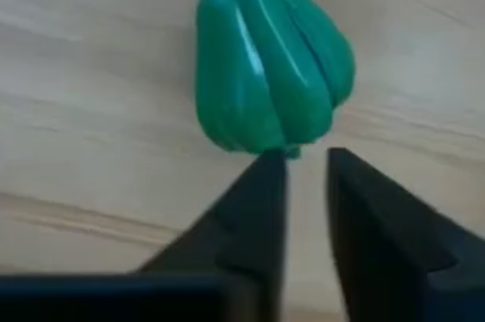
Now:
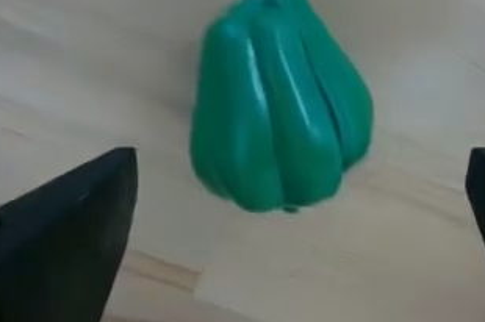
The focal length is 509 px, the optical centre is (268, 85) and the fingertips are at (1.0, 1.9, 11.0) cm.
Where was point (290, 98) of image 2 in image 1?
[278, 50]
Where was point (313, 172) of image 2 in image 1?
[308, 115]
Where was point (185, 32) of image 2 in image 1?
[179, 17]
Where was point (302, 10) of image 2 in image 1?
out of view
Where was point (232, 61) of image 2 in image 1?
[223, 25]
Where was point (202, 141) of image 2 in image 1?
[206, 101]
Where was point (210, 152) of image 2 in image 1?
[214, 108]
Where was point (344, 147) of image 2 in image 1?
[332, 88]
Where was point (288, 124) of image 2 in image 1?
[280, 74]
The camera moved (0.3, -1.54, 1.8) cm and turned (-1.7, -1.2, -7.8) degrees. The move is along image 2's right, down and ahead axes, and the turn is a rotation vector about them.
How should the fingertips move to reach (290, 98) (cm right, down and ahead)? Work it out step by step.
Same point in image 1: (278, 50)
Lens distortion: small
Corrected for the turn = (278, 50) rotated by (1.7, 1.2, 7.8) degrees = (294, 37)
Parallax in y = 37 − 98 = -61 px
Pixels from centre = 37 − 85 = -48 px
Depth = (focal length × move down − pixels from centre × move ahead) / parallax = (509 × (-1.54) − (-48) × 1.8) / (-61) = (-783.86 − (-86.4)) / (-61) = -697.46 / (-61) = 11.4 cm
Right of the camera = (x − centre x) × depth / focal length = (290 − 268) × 11.4 / 509 = 0.5 cm
Down from the camera = (y − centre y) × depth / focal length = (98 − 85) × 11.4 / 509 = 0.3 cm
From the fingertips = (right, down, depth) − fingertips = (0.5, 0.3, 11.4) − (1.0, 1.9, 11.0) = (-0.5, -1.6, 0.4) cm
Would the fingertips close on that exact spot? maybe
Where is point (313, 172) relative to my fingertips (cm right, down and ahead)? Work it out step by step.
Same point in image 1: (308, 115)
Lens distortion: small
Corrected for the turn = (308, 115) rotated by (1.7, 1.2, 7.8) degrees = (315, 106)
Parallax in y = 106 − 172 = -66 px
Pixels from centre = 106 − 85 = 21 px
Depth = (focal length × move down − pixels from centre × move ahead) / parallax = (509 × (-1.54) − 21 × 1.8) / (-66) = (-783.86 − 37.8) / (-66) = -821.66 / (-66) = 12.4 cm
Right of the camera = (x − centre x) × depth / focal length = (313 − 268) × 12.4 / 509 = 1.1 cm
Down from the camera = (y − centre y) × depth / focal length = (172 − 85) × 12.4 / 509 = 2.1 cm
From the fingertips = (right, down, depth) − fingertips = (1.1, 2.1, 12.4) − (1.0, 1.9, 11.0) = (0.1, 0.2, 1.4) cm
Would the fingertips close on that exact spot? maybe
